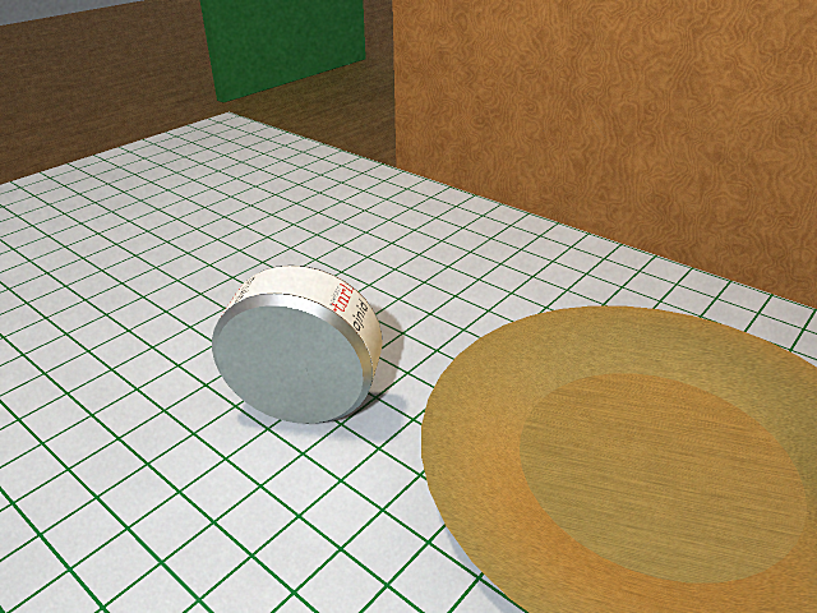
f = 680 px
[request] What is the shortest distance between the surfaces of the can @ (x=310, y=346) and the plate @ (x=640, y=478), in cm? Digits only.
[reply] 3.1
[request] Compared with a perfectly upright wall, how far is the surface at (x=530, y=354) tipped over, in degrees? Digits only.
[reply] 76
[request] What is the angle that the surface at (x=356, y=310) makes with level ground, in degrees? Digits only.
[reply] 51
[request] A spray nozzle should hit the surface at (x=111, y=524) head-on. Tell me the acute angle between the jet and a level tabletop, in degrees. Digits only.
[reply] 90
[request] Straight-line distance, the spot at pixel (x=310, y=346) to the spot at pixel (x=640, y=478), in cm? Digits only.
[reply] 17.4
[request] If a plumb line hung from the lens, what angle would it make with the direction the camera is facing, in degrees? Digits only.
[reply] 55
